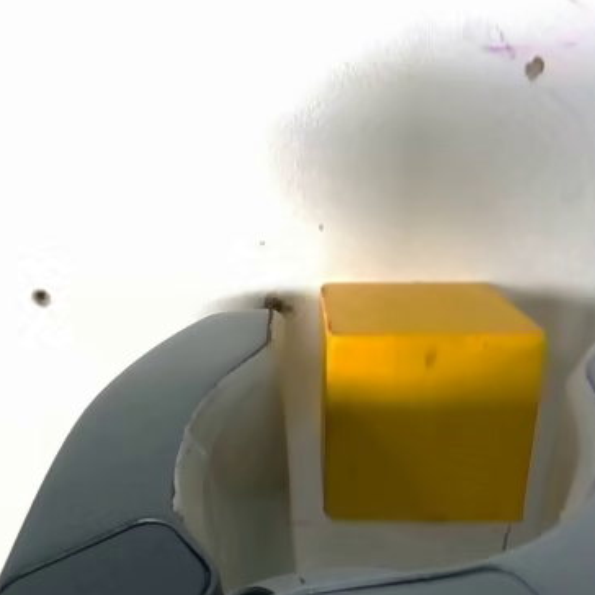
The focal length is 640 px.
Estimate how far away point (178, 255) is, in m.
0.153
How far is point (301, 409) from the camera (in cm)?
16.7
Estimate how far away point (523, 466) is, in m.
0.127
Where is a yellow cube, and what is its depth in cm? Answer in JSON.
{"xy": [433, 366], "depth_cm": 12.1}
